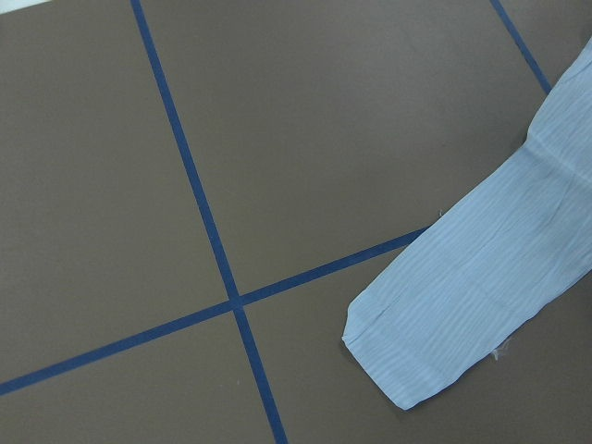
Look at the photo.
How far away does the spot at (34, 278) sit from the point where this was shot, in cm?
40
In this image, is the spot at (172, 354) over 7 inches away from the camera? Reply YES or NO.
YES
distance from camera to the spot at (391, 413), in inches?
15
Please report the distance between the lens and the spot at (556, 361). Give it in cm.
40
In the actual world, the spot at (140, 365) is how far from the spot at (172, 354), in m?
0.03
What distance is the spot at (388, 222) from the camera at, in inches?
17
